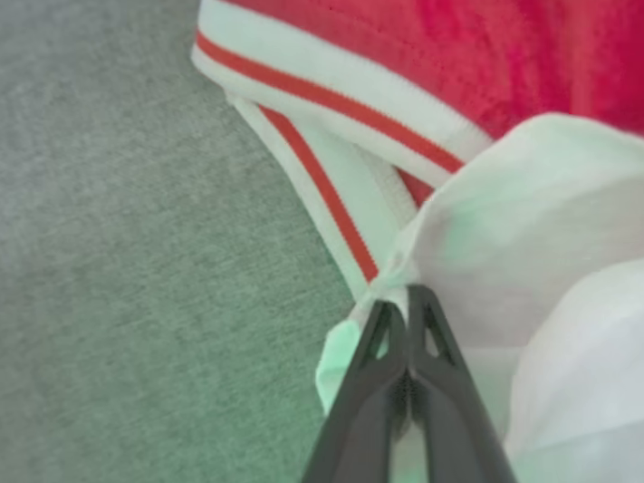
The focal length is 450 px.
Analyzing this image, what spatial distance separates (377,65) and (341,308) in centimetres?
6.6

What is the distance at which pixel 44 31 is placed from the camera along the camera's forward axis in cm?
14.6

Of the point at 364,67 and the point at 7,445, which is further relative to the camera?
the point at 7,445

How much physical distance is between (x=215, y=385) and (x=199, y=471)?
0.027m

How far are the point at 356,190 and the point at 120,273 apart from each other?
0.074m

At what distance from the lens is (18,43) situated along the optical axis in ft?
0.487

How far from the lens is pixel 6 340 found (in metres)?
0.152

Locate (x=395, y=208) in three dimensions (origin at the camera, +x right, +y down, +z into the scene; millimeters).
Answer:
(19, -9, 117)

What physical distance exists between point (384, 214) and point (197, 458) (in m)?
0.090

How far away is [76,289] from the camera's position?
0.145 metres

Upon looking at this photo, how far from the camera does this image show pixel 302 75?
12.0 centimetres

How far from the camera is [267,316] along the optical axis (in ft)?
0.427

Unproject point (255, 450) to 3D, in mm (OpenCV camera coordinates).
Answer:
(-19, 61, 133)

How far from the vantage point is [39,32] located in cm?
14.6

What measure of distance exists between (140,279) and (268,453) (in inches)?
2.48

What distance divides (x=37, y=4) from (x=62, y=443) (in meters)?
0.136

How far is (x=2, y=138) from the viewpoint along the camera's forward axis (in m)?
0.150

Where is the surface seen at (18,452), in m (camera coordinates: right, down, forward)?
(-0.094, 0.066, 0.153)

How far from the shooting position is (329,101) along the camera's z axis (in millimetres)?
117
